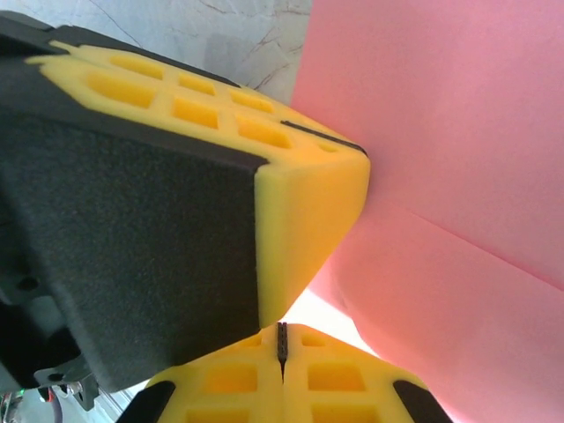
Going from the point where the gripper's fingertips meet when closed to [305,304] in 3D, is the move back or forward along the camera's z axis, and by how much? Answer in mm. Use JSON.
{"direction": "forward", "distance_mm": 18}

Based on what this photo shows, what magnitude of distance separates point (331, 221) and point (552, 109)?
1.69 inches

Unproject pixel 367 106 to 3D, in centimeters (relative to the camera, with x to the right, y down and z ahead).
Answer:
(2.0, -2.4, 7.9)

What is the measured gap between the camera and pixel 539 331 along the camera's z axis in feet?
0.24

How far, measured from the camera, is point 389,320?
9.3 cm

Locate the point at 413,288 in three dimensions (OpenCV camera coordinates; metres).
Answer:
(0.034, 0.019, 0.086)

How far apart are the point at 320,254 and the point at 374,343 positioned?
0.05 meters

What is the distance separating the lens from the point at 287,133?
0.216 ft

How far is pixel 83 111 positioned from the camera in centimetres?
4.2

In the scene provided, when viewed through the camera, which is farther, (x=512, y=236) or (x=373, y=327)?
(x=373, y=327)

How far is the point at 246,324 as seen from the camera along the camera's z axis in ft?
0.21

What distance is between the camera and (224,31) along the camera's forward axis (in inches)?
3.75

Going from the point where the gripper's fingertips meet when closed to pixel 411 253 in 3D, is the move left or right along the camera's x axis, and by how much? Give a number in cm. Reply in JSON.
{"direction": "right", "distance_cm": 3.1}

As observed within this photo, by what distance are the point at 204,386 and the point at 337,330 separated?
0.05m

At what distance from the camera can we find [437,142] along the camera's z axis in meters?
0.07

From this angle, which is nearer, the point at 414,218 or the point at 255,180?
the point at 255,180

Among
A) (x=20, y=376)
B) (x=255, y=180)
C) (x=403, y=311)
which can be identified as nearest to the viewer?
(x=255, y=180)

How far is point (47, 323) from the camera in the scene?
66 millimetres

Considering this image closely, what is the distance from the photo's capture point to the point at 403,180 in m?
0.08

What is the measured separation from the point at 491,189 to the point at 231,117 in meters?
0.05

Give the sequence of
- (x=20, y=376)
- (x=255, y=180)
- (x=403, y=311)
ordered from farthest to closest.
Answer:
(x=403, y=311)
(x=20, y=376)
(x=255, y=180)

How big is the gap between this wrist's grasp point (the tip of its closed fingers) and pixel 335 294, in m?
0.02

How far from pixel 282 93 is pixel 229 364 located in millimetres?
66

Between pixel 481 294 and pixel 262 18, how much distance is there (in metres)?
0.08

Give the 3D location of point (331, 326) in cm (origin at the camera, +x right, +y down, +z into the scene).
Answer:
(1.7, 3.5, 10.7)

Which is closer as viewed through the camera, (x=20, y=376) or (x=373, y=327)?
(x=20, y=376)

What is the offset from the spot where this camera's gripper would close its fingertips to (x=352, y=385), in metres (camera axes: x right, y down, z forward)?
(0.014, 0.000, -0.023)
